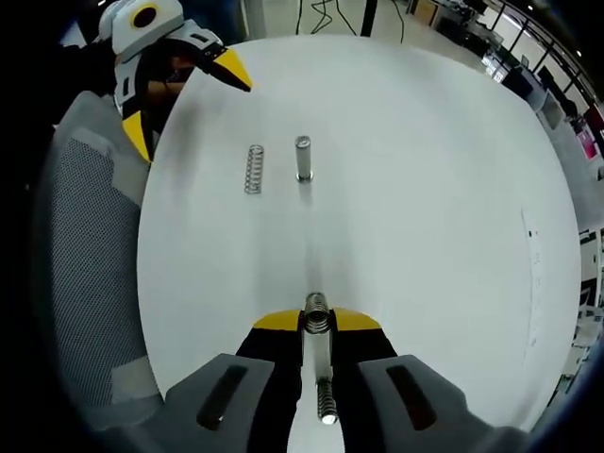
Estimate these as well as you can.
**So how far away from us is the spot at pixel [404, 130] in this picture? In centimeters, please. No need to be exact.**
22

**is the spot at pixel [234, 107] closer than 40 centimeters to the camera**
Yes

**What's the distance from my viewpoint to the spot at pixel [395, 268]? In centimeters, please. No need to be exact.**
17

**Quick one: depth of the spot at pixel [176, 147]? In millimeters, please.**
214

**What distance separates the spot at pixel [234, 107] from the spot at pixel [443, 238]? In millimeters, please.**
307

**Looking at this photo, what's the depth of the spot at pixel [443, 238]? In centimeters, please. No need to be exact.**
18

